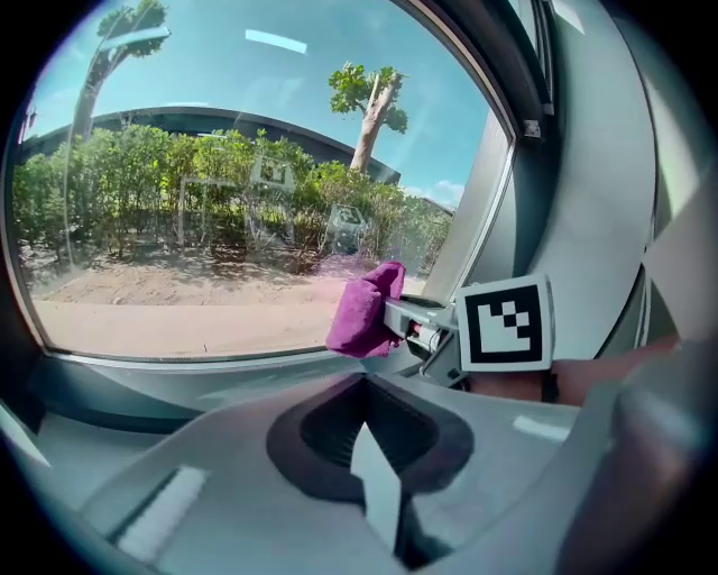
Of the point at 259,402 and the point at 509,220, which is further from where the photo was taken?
the point at 509,220

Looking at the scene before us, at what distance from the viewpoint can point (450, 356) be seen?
0.13 m

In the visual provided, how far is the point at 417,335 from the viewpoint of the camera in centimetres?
17.3

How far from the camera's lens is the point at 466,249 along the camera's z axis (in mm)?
407

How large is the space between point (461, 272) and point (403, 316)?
1.024 feet

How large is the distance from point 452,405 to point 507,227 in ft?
1.36

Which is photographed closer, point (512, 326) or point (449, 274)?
point (512, 326)

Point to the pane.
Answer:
(202,203)

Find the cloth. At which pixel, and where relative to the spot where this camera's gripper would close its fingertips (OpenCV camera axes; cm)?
(366, 312), offset (-0.2, -2.5, 9.5)

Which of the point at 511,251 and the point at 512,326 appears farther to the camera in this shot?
the point at 511,251

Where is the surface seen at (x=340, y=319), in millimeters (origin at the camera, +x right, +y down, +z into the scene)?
(-27, 39, 219)

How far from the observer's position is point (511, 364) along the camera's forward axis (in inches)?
3.37

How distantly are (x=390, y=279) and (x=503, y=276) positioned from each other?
29.9 cm

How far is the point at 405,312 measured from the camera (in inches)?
7.01

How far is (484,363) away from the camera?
0.10 metres

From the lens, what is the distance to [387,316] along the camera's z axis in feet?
0.65

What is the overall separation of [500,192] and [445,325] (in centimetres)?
39.4

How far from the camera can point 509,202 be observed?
283mm

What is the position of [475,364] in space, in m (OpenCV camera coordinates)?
(0.081, 0.053, 0.102)
